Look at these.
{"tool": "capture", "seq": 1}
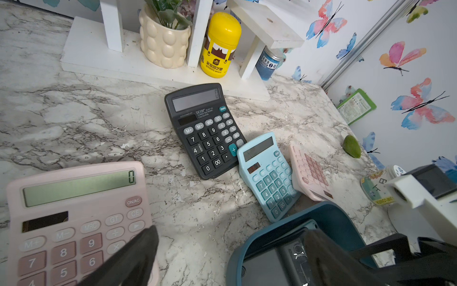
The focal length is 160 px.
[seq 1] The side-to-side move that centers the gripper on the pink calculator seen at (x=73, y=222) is 173 mm left.
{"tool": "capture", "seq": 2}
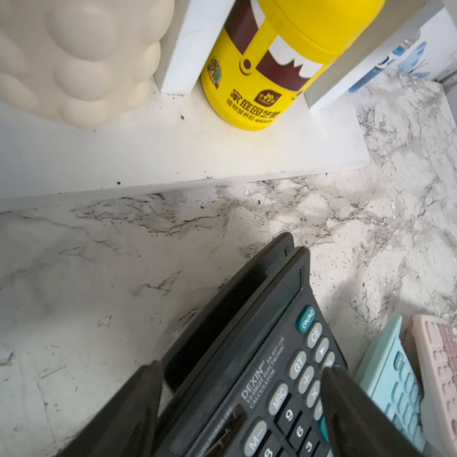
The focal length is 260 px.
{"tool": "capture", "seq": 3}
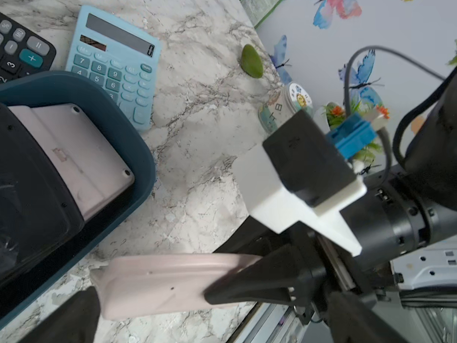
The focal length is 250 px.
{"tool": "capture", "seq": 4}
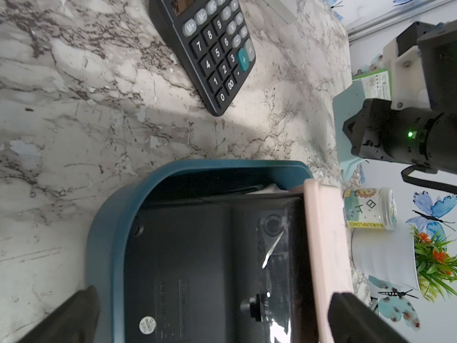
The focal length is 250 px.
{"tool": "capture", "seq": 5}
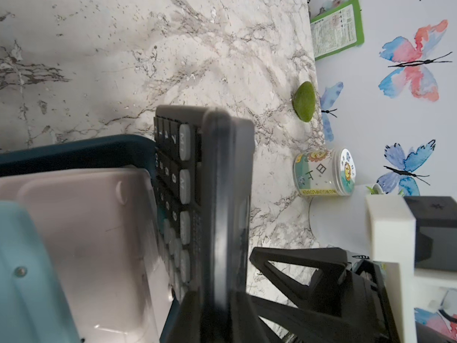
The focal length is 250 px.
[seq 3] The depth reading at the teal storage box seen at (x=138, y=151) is 297 mm.
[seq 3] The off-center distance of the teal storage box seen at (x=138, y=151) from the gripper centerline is 88 mm left.
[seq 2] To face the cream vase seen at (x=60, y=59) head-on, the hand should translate 73 mm left and 100 mm up.
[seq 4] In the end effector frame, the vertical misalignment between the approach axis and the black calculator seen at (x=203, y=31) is 84 mm up.
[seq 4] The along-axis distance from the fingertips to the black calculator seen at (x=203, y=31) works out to 192 mm.
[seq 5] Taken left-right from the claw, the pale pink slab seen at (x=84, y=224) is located 62 mm left.
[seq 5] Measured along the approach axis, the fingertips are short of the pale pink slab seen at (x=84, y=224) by 33 mm.
